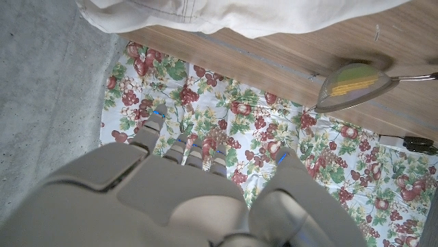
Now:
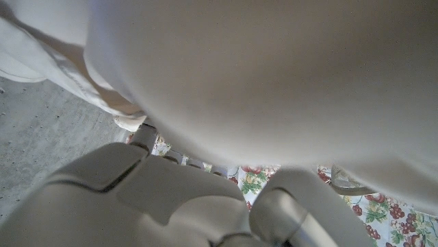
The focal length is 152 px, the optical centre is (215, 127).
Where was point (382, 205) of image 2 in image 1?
[354, 141]
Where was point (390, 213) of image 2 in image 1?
[359, 146]
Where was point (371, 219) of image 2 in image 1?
[343, 152]
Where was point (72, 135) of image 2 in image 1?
[39, 64]
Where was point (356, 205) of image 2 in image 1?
[333, 141]
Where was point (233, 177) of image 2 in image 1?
[223, 119]
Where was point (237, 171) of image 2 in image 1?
[226, 114]
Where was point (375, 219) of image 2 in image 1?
[346, 152]
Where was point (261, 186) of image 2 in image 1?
[249, 127]
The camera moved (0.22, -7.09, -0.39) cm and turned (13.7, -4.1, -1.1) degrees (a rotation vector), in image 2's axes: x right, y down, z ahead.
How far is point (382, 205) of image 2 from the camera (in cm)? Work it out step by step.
Same point in image 1: (354, 141)
Lens distortion: small, but non-square pixels can throw off triangulation
Depth ≈ 68.1 cm
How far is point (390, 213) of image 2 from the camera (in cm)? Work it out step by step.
Same point in image 1: (359, 146)
Lens distortion: small, but non-square pixels can throw off triangulation
Depth ≈ 67.7 cm
